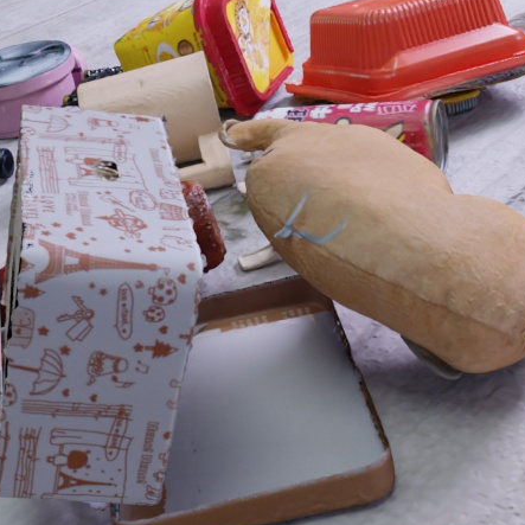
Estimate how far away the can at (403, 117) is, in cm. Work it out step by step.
Edge pixels: (256, 114), (446, 166)
Physical span parallel to the image plane ≈ 14.0 cm
Span in pixels = √((446 - 256)² + (166 - 114)²) = 197 px
Focal length ≈ 1090 px
Distance from the camera = focal length × physical span / span in pixels = 1090 × 14.0 / 197 = 77.5 cm
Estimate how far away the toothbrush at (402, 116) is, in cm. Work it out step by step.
Edge pixels: (258, 113), (447, 164)
Physical span parallel to the image plane ≈ 15.1 cm
Span in pixels = √((447 - 258)² + (164 - 113)²) = 196 px
Distance from the camera = focal length × physical span / span in pixels = 1090 × 15.1 / 196 = 84.0 cm
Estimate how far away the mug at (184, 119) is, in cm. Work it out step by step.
Edge pixels: (175, 58), (209, 190)
Physical span parallel to the image plane ≈ 10.6 cm
Span in pixels = √((209 - 175)² + (190 - 58)²) = 136 px
Distance from the camera = focal length × physical span / span in pixels = 1090 × 10.6 / 136 = 85.0 cm
